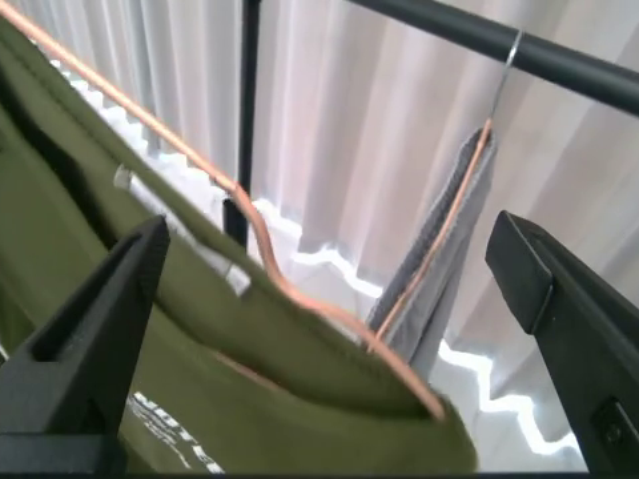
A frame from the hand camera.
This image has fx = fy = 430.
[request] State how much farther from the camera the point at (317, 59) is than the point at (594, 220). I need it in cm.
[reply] 26.6
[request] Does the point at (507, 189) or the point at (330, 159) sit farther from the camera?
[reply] point at (330, 159)
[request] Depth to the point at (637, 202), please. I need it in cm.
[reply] 89.2
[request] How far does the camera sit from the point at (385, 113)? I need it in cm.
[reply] 118.7
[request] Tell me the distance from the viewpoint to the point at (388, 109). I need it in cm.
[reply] 117.6
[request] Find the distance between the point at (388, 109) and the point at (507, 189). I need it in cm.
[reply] 37.1
